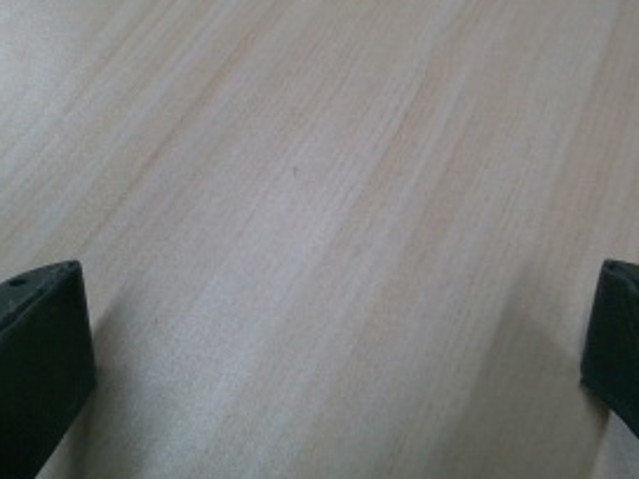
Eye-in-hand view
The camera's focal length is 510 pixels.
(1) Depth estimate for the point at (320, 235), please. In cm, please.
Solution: 11 cm from the camera.
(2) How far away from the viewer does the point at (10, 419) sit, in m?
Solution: 0.06 m or so.
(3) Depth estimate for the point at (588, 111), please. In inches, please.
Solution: It's 5 in away.
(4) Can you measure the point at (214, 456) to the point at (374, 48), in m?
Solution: Around 0.11 m, point to point.
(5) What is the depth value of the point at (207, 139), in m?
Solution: Estimated at 0.12 m.
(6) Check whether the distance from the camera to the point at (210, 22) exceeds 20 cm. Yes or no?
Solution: No
